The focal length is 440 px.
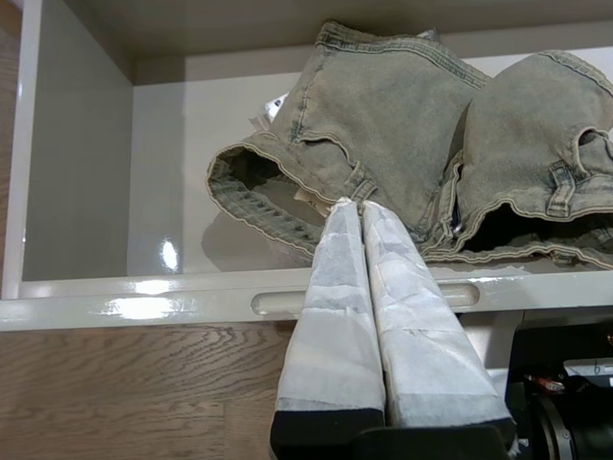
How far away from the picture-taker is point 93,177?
392 millimetres

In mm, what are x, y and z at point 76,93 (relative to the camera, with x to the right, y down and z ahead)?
(-193, -115, 377)

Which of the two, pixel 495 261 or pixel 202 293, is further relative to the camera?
pixel 495 261

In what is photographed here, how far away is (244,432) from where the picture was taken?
742mm

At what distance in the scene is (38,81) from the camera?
330mm

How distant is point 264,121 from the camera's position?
445 millimetres

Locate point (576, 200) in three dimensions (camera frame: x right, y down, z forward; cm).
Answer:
(15.7, -1.7, 24.8)

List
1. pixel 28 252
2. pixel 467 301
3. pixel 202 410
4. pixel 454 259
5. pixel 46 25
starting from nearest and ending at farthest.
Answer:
pixel 467 301 → pixel 454 259 → pixel 28 252 → pixel 46 25 → pixel 202 410

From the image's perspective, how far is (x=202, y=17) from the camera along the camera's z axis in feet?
1.390

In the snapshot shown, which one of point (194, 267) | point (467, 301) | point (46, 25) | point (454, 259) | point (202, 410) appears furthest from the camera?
point (202, 410)

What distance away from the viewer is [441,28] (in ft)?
1.474

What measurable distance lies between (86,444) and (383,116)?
756mm

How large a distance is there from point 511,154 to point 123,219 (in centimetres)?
35.4

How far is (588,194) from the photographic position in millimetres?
245

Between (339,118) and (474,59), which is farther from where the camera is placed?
(474,59)

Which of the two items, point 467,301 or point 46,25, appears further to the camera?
point 46,25

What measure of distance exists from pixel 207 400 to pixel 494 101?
0.655 meters

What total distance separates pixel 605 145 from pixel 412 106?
6.63 inches

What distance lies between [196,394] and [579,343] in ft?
1.956

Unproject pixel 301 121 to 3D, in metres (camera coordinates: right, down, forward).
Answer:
(-0.003, -0.097, 0.393)

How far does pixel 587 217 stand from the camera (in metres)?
0.255

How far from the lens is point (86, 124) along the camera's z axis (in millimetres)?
389

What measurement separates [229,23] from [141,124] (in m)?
0.141
